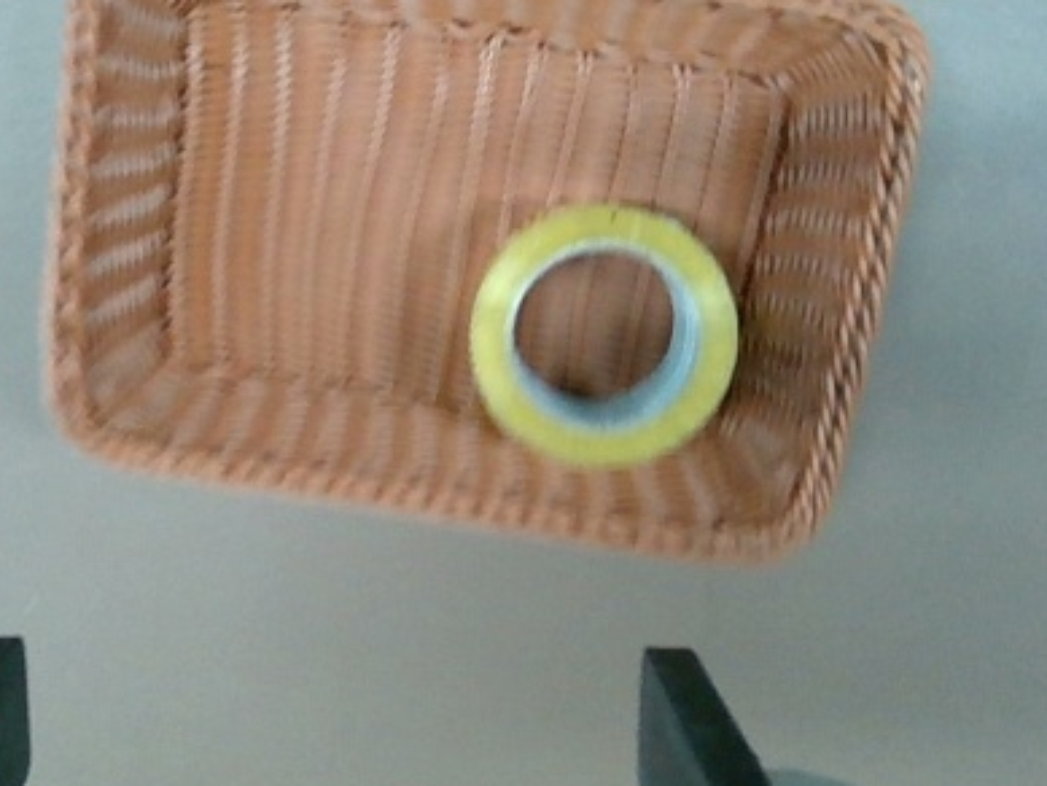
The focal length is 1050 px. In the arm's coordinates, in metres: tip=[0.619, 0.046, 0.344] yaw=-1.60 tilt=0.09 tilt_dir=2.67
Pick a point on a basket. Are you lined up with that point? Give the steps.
Basket: pixel (324, 98)
Spot straight below the gripper: (408, 317)
Offset right in the image ≈ -0.037 m
Offset up in the image ≈ 0.104 m
Image right, in the arm's axes = (cos(yaw), sin(yaw)) = (cos(-1.60), sin(-1.60)) = (-0.029, -1.000)
Image up, in the arm's axes = (-sin(yaw), cos(yaw)) = (1.000, -0.029)
Move = offset right × image right + offset up × image up = -0.037 × (-0.029, -1.000) + 0.104 × (1.000, -0.029) = (0.105, 0.034) m
New position = tip + move = (0.619, 0.046) + (0.105, 0.034) = (0.724, 0.080) m
Length of the move = √(0.105² + 0.034²) = 0.110 m
Lined up (within 0.02 m)? 0.110 ≥ 0.02, so no
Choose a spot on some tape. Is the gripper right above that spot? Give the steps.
Tape: pixel (636, 426)
Spot straight below the gripper: (408, 317)
Offset right in the image ≈ 0.100 m
Offset up in the image ≈ -0.039 m
Image right, in the arm's axes = (cos(yaw), sin(yaw)) = (cos(-1.60), sin(-1.60)) = (-0.029, -1.000)
Image up, in the arm's axes = (-sin(yaw), cos(yaw)) = (1.000, -0.029)
Move = offset right × image right + offset up × image up = 0.100 × (-0.029, -1.000) + (-0.039) × (1.000, -0.029) = (-0.042, -0.099) m
New position = tip + move = (0.619, 0.046) + (-0.042, -0.099) = (0.577, -0.053) m
Length of the move = √((-0.042)² + (-0.099)²) = 0.108 m
Lined up (within 0.02 m)? 0.108 ≥ 0.02, so no
